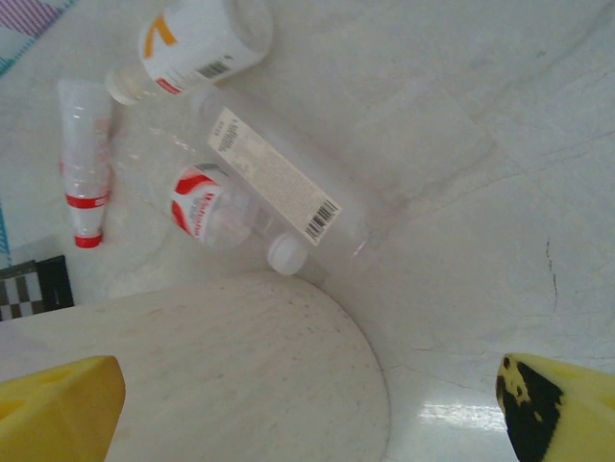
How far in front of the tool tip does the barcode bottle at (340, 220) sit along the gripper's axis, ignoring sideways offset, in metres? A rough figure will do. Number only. 0.15
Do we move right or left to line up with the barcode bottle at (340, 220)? right
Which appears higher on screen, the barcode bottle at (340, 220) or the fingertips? the barcode bottle at (340, 220)
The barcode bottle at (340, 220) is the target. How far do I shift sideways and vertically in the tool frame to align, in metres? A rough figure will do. right: 0.02, then down: 0.03
